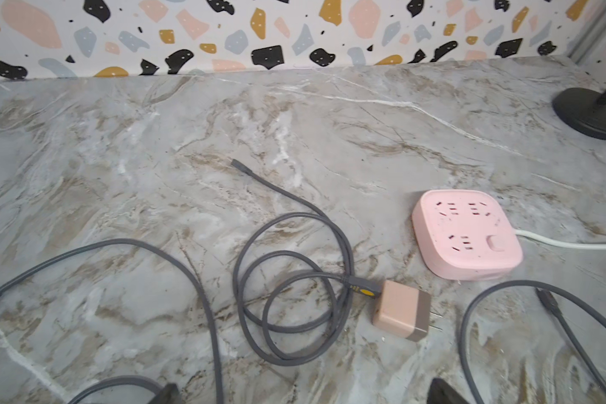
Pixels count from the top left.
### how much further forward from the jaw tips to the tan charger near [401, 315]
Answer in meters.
about 0.135 meters

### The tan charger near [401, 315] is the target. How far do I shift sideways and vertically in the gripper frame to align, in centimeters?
8.8 centimeters right; 8.8 centimeters down

